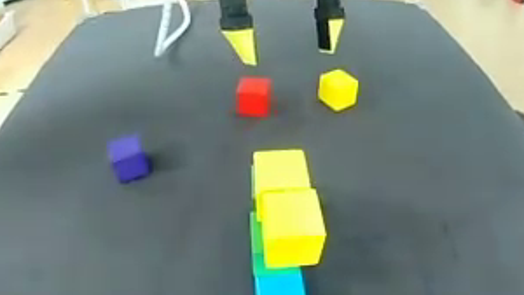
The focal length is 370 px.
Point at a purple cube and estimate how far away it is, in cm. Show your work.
Location: (126, 159)
Edges: (120, 136), (137, 178)
Apparent size = √((137 - 120)² + (178 - 136)²) = 45 px
True size ≈ 4.2 cm
Depth = focal length × true size / apparent size = 370 × 4.2 / 45 = 34.5 cm
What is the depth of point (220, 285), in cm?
26.1
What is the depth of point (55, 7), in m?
3.10
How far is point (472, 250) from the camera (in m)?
0.25
